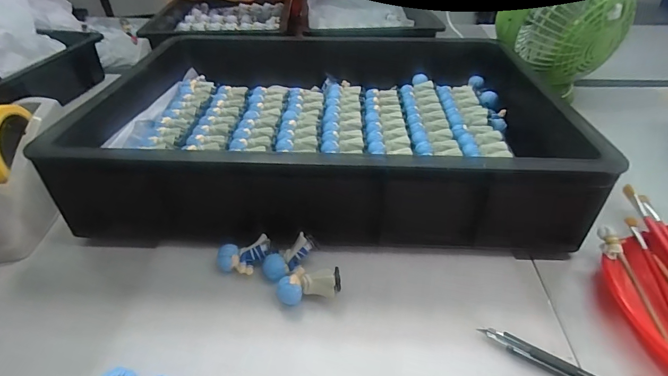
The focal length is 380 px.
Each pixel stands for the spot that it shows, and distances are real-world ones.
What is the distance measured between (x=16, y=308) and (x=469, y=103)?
63.2 cm

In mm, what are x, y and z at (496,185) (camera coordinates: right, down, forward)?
(156, -2, 365)

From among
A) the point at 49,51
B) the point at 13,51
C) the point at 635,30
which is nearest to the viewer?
the point at 13,51

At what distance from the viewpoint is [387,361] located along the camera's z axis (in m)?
0.33

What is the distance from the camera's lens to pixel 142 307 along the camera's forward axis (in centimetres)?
37.8

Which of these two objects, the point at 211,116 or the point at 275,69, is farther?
the point at 275,69

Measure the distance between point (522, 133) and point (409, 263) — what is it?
0.912 ft

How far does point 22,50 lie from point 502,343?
2.773 feet

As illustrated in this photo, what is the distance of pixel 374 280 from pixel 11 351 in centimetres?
34.0

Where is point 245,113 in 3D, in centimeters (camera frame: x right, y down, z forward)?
(-13.8, -11.6, 59.2)

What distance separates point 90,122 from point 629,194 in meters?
0.66

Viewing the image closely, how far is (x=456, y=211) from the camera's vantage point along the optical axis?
1.276ft

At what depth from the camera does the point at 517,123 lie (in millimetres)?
554

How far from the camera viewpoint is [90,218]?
43.3 cm

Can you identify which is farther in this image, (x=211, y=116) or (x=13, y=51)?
(x=13, y=51)

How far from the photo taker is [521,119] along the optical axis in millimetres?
542

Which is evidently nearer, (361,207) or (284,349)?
(284,349)

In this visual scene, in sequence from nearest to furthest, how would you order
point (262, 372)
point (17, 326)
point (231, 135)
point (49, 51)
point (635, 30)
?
point (262, 372) → point (17, 326) → point (231, 135) → point (49, 51) → point (635, 30)

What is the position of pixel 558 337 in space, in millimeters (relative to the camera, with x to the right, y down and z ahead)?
(207, 138, 350)

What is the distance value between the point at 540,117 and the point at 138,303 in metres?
0.52

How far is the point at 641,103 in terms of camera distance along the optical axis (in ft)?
2.15

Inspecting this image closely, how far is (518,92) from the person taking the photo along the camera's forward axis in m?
0.55

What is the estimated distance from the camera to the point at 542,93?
0.48m
